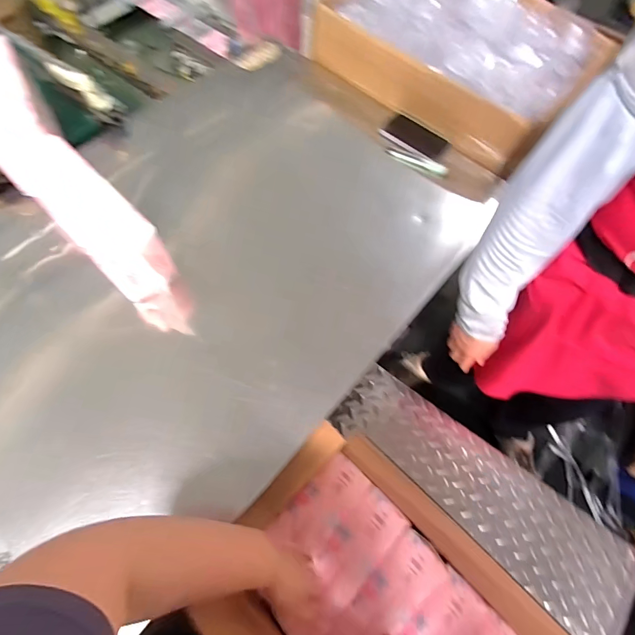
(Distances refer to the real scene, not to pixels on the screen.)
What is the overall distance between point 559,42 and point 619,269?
0.610m

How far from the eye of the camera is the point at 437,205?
729mm

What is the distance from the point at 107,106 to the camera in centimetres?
75.7

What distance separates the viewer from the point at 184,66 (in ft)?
6.447

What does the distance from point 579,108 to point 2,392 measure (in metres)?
0.924

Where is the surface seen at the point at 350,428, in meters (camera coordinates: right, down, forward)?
(0.077, 0.258, 0.866)

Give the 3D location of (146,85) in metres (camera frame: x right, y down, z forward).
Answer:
(-0.948, -1.282, 2.068)

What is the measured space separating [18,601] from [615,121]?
645 mm

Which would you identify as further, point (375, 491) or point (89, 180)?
point (375, 491)

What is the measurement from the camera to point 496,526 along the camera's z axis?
2.636 feet

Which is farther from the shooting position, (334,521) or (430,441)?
(430,441)

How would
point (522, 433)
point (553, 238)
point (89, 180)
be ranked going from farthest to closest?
point (522, 433) → point (89, 180) → point (553, 238)

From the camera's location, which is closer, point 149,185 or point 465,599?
point 465,599

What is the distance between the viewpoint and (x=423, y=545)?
0.637 metres

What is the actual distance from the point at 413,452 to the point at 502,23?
95.0cm

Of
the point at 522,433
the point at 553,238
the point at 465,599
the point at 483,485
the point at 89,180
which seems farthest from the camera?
the point at 522,433

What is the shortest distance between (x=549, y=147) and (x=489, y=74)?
0.473 m

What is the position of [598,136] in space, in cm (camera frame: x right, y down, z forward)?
(28.2, -18.2, 37.4)

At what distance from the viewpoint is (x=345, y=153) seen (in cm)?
80.8

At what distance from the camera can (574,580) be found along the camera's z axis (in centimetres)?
77.5

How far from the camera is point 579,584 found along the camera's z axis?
77.4 centimetres

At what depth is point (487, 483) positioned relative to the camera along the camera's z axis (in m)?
0.840

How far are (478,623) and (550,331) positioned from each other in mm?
488
